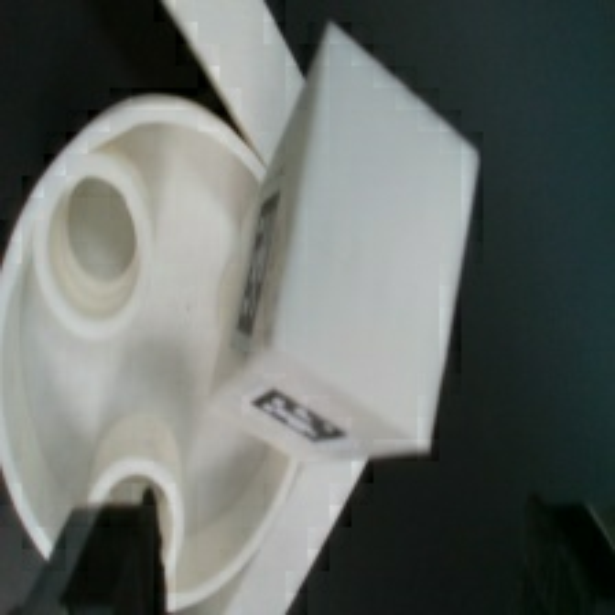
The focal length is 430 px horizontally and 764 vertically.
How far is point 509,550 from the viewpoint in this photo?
0.820 ft

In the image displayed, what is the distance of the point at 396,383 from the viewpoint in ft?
0.27

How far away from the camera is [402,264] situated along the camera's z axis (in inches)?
3.28

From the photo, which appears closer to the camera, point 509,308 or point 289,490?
point 289,490

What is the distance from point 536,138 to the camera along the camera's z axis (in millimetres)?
212

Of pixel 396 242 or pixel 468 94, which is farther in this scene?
pixel 468 94

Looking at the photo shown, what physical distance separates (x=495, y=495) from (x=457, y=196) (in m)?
0.18

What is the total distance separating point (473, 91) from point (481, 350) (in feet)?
0.24

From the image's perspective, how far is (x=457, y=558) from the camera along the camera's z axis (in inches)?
9.38

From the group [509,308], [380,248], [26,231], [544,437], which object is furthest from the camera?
[544,437]

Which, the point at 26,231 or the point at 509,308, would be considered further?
the point at 509,308

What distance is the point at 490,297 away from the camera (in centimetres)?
21.8

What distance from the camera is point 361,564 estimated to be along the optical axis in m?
0.22

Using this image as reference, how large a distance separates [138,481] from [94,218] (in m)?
0.06

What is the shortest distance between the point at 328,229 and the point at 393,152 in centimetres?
1.6

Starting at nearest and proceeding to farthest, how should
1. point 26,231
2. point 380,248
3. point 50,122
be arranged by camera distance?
1. point 380,248
2. point 26,231
3. point 50,122

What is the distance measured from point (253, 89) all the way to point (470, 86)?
4.29 inches

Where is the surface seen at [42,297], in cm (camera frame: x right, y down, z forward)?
(-9.0, -0.1, 14.5)

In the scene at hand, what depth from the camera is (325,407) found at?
92 mm

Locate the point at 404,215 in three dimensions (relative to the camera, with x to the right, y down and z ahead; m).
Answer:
(0.018, -0.009, 0.084)

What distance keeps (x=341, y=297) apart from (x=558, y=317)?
0.655 feet

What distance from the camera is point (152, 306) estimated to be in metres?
0.16

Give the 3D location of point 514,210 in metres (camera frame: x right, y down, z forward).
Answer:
(0.100, -0.026, 0.214)
